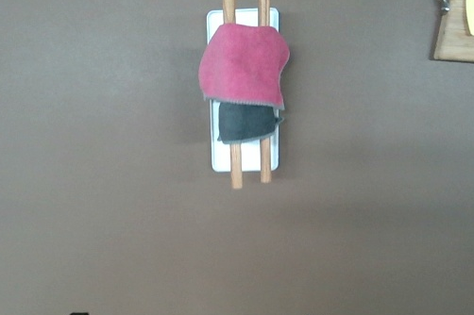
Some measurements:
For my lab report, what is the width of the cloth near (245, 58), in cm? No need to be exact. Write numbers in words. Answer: Eleven centimetres
